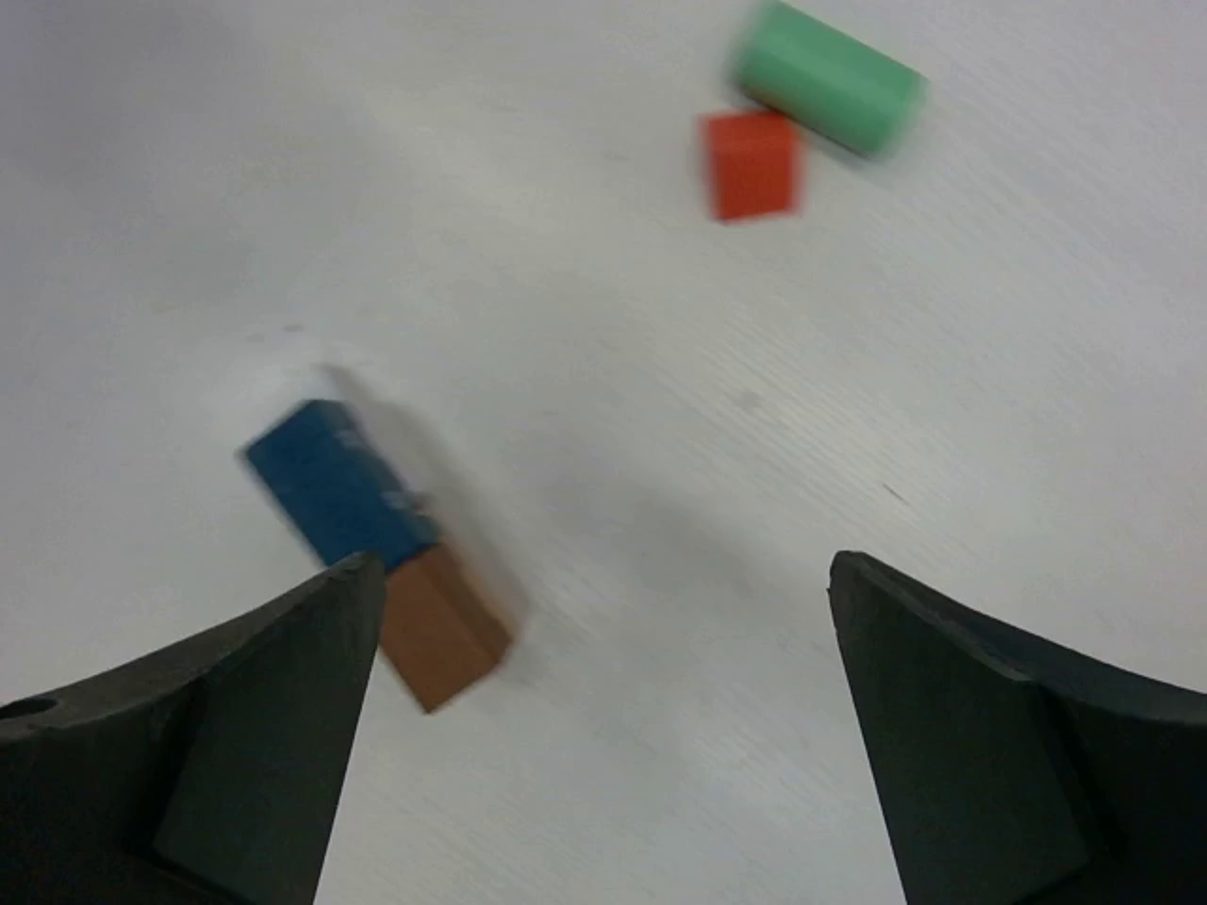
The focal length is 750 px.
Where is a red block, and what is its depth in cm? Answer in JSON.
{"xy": [751, 149], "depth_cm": 24.1}
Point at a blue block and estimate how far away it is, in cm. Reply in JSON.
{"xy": [315, 462], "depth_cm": 22.5}
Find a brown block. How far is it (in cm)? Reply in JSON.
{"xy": [446, 636], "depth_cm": 22.5}
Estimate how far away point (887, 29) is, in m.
0.25
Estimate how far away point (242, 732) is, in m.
0.09
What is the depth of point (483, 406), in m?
0.27
